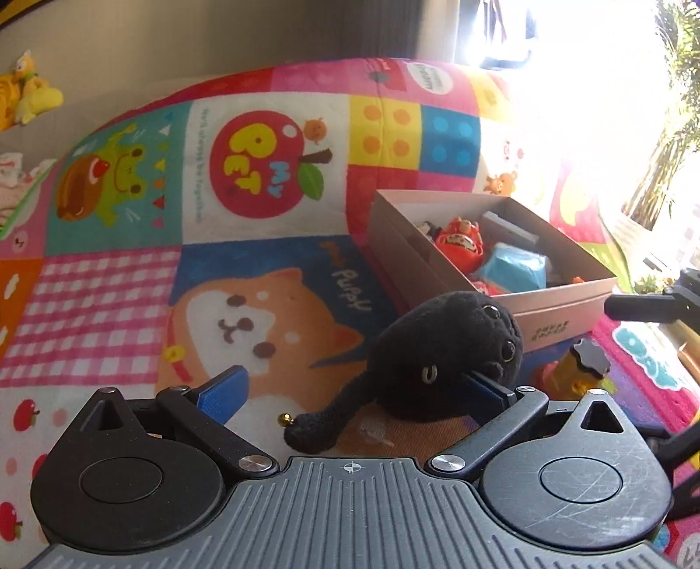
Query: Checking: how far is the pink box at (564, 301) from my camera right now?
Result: 22.2 cm
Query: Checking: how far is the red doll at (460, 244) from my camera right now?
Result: 30.1 cm
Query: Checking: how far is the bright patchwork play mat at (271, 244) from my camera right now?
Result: 35.6 cm
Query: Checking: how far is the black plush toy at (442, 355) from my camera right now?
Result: 13.6 cm
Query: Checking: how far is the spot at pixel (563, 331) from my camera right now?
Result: 25.1 cm
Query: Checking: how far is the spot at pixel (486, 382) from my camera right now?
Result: 11.2 cm
